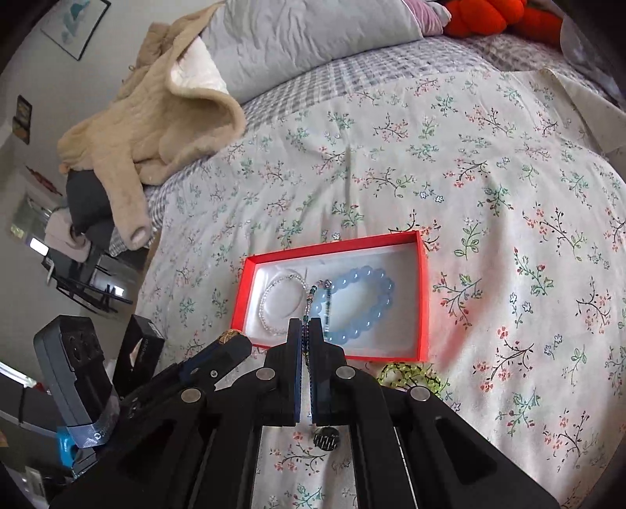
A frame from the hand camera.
<question>Please tell me the depth of the beige garment at [149, 118] as seen from the camera.</question>
<answer>27.3 inches</answer>
<question>In this image, is the spot at [397, 118] over 20 inches away from the camera? Reply YES or NO.</question>
<answer>NO</answer>
<question>camera to the spot at [273, 98] distance pls</question>
<answer>20.6 inches</answer>
